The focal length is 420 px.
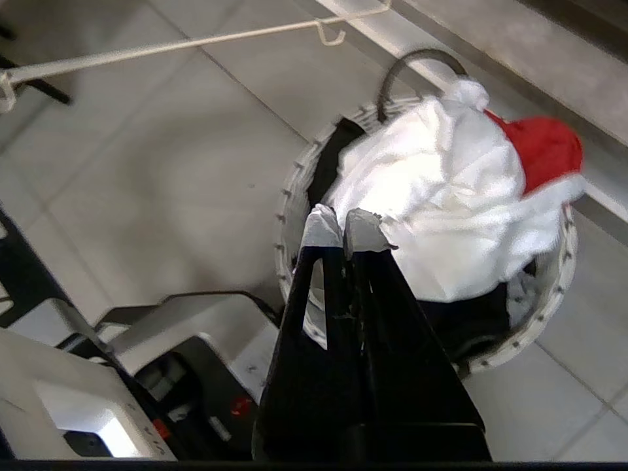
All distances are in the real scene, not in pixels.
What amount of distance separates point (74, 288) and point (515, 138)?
104.2 centimetres

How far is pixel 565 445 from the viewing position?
2.377ft

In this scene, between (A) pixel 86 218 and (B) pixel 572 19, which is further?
(A) pixel 86 218

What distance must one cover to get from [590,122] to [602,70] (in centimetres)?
7.5

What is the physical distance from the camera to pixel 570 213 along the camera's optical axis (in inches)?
19.29

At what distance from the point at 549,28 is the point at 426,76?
278 mm

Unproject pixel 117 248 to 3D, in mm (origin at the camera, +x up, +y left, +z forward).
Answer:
(-33, 491, 1049)

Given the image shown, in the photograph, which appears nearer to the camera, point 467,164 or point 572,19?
point 467,164

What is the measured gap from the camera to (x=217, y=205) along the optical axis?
1.002m

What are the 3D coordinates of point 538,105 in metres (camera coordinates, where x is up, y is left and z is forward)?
(0.193, -0.333, 0.634)

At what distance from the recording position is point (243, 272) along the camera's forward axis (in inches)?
37.26

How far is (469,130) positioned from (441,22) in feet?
1.201

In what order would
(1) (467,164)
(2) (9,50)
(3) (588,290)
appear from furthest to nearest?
1. (2) (9,50)
2. (3) (588,290)
3. (1) (467,164)

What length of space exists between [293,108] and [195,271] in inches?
17.54

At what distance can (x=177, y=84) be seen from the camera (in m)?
1.114

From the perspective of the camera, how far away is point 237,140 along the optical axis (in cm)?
102.7

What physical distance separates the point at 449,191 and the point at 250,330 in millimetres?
380

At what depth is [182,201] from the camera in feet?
3.376

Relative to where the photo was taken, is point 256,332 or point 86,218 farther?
point 86,218

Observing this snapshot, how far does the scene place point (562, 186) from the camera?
1.436 ft

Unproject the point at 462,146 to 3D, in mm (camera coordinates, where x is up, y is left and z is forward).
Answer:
(81, -135, 388)

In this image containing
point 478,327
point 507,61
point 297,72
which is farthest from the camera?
point 297,72

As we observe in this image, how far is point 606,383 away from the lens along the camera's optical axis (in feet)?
2.399
